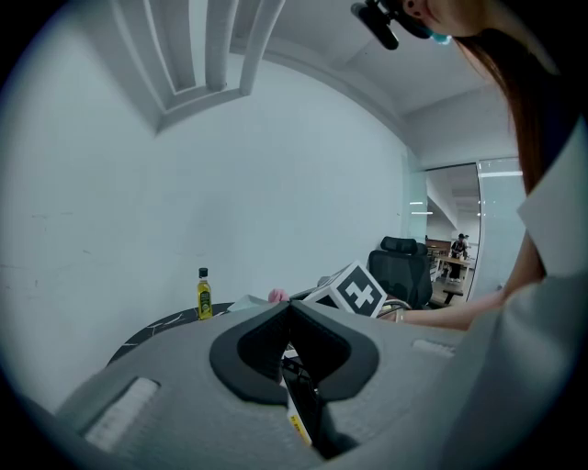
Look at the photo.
Based on this photo, what's the distance between the surface at x=178, y=198 and the surface at x=301, y=173?
79.9 cm
So how far away from us is the surface at x=302, y=216 in this picture?
95.6 cm
need distance the surface at x=302, y=216 to the surface at x=310, y=170
34.6 cm
How far does the camera sit from the surface at x=404, y=283?
100.5 cm
